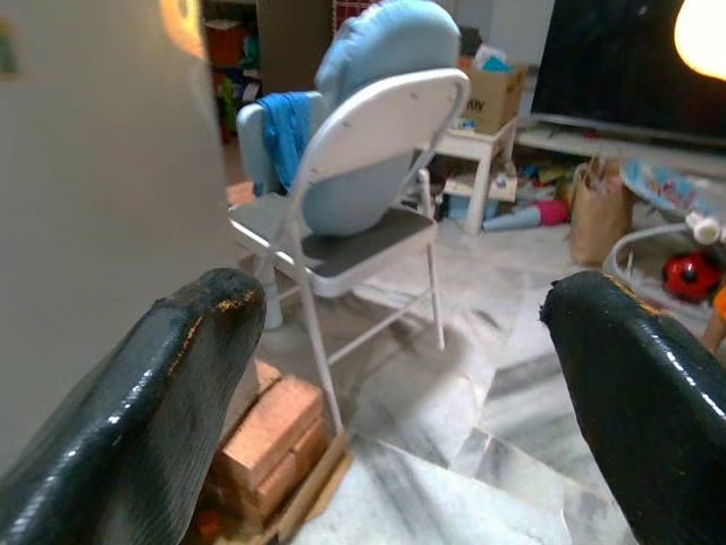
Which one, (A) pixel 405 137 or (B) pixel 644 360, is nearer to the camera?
(B) pixel 644 360

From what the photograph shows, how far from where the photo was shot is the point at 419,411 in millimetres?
1101

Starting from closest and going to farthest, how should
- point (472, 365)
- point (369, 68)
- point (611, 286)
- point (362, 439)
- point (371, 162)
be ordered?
1. point (611, 286)
2. point (369, 68)
3. point (371, 162)
4. point (362, 439)
5. point (472, 365)

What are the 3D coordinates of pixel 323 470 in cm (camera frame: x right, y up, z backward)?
(-7.8, -41.0, -92.6)

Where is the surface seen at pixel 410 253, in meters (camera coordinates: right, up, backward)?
(0.109, 0.032, -1.054)

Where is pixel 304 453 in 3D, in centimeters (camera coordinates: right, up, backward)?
(-11.3, -36.1, -89.0)

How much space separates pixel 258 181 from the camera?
3.728 feet

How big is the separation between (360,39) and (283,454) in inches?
28.00

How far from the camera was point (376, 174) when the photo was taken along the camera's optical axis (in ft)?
3.042

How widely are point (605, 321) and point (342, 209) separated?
33.79 inches

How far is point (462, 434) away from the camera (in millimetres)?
1047

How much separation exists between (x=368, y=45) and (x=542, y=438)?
89.8 centimetres

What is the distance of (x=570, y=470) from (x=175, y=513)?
1.094 metres

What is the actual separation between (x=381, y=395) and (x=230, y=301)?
110.5 cm

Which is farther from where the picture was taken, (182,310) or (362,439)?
(362,439)

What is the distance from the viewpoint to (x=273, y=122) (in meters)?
1.068

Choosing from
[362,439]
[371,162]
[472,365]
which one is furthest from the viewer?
[472,365]

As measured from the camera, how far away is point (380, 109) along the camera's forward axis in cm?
75.9

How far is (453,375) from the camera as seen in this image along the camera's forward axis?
1204 mm

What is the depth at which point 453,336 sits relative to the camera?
4.366 feet

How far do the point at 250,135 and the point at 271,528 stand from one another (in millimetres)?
822

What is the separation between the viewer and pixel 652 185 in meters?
1.509
